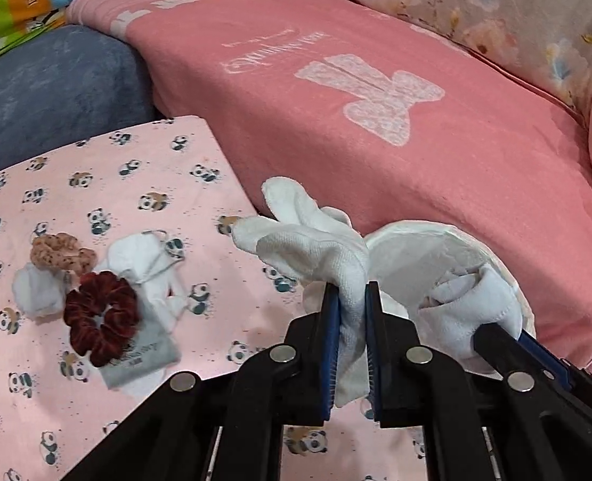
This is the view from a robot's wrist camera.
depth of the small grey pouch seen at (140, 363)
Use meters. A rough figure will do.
Close to 0.24 m.
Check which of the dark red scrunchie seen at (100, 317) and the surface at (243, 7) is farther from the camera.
Probably the surface at (243, 7).
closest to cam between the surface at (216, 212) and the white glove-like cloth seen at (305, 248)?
The white glove-like cloth seen at (305, 248) is nearer.
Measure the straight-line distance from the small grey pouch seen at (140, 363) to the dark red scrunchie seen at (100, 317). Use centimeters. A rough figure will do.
Roughly 5 cm.
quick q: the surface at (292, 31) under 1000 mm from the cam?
Yep
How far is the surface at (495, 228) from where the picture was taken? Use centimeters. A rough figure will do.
Maybe 37 cm.
